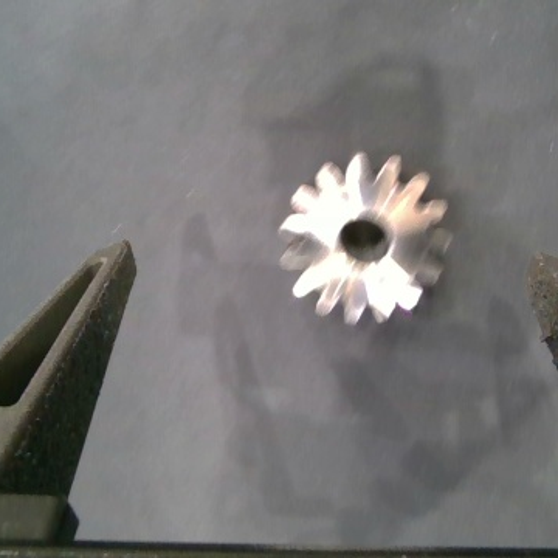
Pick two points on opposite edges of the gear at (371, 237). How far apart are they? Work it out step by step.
True size ≈ 5.2 cm
Opposite edges: (289, 242), (448, 234)
Apparent size = √((448 − 289)² + (242 − 234)²) = 159 px
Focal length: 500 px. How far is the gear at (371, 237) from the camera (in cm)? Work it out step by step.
Depth = focal length × true size / apparent size = 500 × 5.2 / 159 = 16.4 cm
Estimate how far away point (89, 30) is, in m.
0.170
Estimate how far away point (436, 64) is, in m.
0.162
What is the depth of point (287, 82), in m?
0.168
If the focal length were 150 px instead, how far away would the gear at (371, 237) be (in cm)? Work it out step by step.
Depth = focal length × true size / apparent size = 150 × 5.2 / 159 = 4.9 cm
